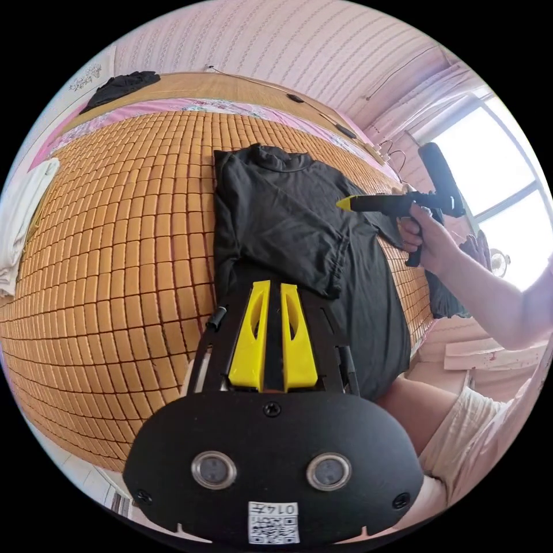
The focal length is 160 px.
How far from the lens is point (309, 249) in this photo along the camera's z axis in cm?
33.8

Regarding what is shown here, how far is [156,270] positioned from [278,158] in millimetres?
408

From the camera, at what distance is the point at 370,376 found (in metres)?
0.320

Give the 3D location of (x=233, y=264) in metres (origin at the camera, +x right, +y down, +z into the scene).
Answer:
(-0.077, -0.030, 0.263)

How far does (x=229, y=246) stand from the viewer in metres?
0.262

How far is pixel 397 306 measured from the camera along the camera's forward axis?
42.6 cm

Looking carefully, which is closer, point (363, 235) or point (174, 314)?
point (174, 314)

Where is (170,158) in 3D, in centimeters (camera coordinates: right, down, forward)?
(-25.3, -28.7, 25.6)

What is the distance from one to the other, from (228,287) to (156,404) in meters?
0.218

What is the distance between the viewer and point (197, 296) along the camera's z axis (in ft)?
0.740

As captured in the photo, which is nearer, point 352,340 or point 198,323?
point 198,323

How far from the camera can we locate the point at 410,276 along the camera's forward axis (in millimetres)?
552

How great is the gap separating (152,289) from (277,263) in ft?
0.692

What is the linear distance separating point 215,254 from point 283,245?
12.9 centimetres

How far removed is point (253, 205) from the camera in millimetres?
314

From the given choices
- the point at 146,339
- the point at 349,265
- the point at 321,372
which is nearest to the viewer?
the point at 321,372

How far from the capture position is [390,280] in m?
0.441

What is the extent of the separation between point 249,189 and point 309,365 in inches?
14.13

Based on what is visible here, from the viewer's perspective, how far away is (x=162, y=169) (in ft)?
0.797

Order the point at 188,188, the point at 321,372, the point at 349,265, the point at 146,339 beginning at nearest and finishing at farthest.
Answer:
the point at 321,372 < the point at 146,339 < the point at 188,188 < the point at 349,265

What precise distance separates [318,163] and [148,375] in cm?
67.9

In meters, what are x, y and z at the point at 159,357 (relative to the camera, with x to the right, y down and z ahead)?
(-0.171, 0.108, 0.179)

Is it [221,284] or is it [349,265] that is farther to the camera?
[349,265]
